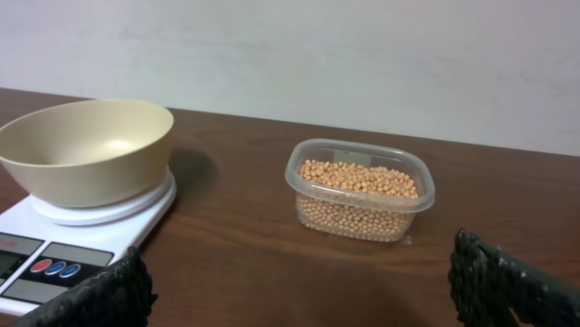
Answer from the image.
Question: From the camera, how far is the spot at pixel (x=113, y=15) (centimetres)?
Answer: around 57.9 cm

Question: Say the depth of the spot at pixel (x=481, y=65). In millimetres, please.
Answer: around 529 mm

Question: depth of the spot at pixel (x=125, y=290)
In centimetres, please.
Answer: around 8.9 cm

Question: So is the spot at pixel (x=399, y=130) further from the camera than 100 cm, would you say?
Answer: nope

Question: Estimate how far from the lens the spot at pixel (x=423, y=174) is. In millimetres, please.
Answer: around 348 mm

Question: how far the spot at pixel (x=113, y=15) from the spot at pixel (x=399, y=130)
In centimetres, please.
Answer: around 59.3 cm

